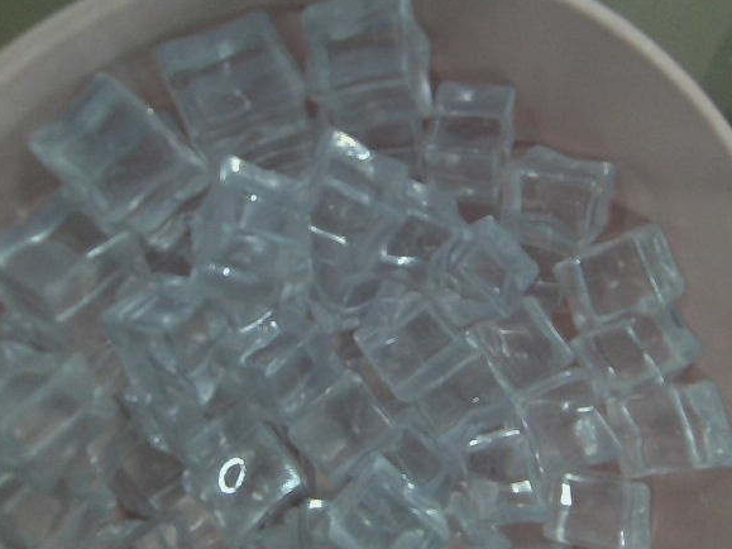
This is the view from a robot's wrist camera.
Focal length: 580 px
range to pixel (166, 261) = 13.5 centimetres
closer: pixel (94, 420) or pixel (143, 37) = pixel (143, 37)
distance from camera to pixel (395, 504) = 15.6 centimetres
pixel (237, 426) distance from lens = 15.3 centimetres
